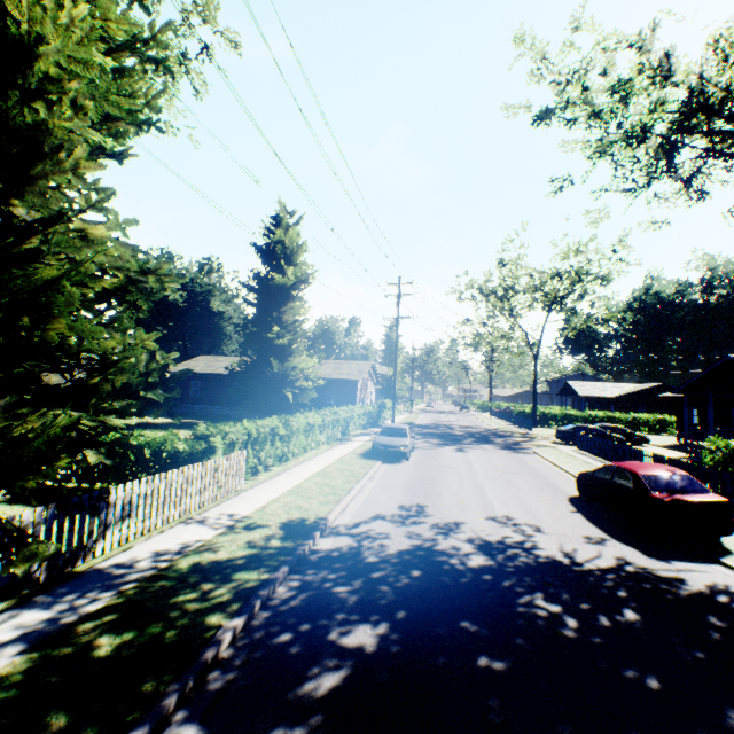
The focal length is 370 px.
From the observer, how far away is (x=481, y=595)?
6.32 meters

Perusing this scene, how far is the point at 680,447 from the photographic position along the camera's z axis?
1228 inches

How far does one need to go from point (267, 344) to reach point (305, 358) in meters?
3.70

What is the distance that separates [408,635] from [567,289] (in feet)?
146

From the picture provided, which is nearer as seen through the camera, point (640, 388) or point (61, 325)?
point (61, 325)

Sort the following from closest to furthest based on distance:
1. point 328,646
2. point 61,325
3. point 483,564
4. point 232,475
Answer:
1. point 61,325
2. point 328,646
3. point 483,564
4. point 232,475

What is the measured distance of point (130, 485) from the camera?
24.8 ft

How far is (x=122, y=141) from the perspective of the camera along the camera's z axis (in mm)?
7359

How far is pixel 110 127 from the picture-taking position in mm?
6141

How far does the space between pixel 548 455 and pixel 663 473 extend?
12.6m

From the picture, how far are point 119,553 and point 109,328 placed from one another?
439cm

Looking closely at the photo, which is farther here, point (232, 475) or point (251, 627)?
point (232, 475)

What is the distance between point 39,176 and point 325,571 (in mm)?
7655

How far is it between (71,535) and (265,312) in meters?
28.5

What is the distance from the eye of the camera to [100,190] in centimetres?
661

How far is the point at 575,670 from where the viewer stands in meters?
4.67

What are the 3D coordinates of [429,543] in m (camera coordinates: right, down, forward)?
(1.44, 4.07, 8.48)

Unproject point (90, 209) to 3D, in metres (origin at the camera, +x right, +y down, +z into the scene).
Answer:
(-3.82, -2.18, 5.07)

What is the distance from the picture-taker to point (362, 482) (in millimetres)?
13430

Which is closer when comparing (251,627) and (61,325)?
(61,325)

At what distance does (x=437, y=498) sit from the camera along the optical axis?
479 inches

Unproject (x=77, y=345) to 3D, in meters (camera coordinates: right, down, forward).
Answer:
(-3.94, -0.29, 4.99)

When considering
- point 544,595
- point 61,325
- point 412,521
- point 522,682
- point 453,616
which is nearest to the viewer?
point 61,325
